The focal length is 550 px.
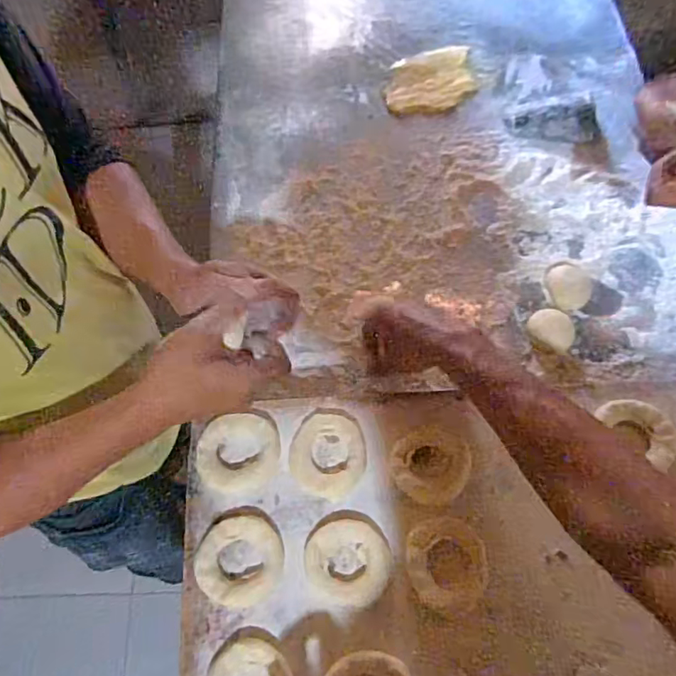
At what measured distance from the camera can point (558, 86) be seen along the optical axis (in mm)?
898

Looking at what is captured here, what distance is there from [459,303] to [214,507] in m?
0.40

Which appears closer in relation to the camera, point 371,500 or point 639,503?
point 639,503

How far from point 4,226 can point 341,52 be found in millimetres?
662

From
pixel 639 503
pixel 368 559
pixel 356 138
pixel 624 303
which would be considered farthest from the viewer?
pixel 356 138

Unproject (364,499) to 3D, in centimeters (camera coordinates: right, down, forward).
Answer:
(2.5, 15.4, 51.8)

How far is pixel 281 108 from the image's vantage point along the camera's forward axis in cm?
87.0

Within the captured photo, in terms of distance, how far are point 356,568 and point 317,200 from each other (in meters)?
0.50

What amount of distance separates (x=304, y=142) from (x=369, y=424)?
478 mm

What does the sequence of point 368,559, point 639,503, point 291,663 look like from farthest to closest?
1. point 368,559
2. point 291,663
3. point 639,503

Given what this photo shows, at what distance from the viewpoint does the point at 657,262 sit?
0.75m

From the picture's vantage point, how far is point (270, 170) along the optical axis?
820 mm

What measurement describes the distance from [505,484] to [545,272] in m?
0.32

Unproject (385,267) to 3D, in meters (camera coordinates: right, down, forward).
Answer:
(0.060, -0.090, 0.743)

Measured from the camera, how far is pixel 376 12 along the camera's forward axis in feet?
3.21

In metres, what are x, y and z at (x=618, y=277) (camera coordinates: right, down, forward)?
(0.352, -0.073, 0.739)

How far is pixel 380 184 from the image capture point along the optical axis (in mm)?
803

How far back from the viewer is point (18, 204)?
17.41 inches

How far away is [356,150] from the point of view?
0.83 m

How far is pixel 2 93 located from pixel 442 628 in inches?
22.57

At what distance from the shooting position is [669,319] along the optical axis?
27.93 inches

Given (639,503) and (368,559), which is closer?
(639,503)
